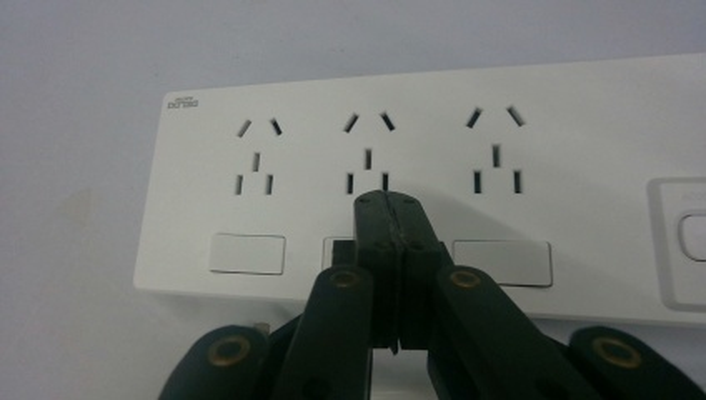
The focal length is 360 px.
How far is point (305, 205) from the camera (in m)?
0.134
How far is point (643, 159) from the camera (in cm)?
11.3
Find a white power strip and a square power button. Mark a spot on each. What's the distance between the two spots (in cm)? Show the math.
White power strip: pixel (545, 154), depth: about 12.0 cm
Square power button: pixel (678, 194), depth: about 10.8 cm
Difference in the image plane: about 3.6 cm
Depth difference = 12.0 - 10.8 = 1.2 cm
Straight-line distance = sqrt(difference in the image plane^2 + depth difference^2) = sqrt(3.6^2 + 1.2^2) = 3.8 cm
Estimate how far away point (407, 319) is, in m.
0.076
